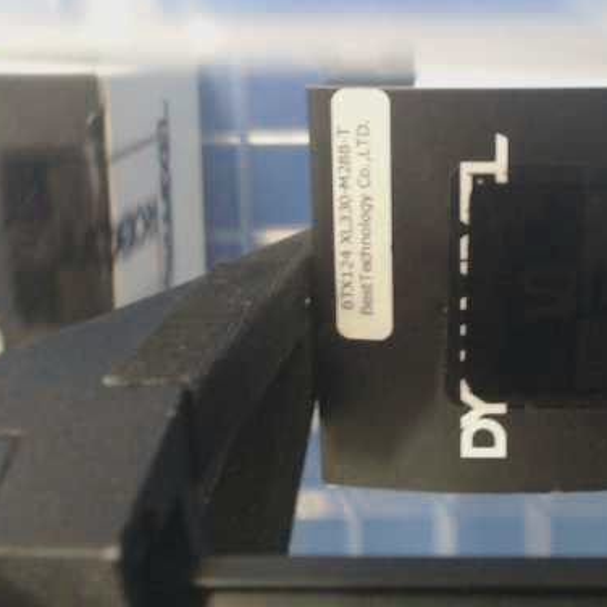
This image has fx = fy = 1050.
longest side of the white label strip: 1.4 inches
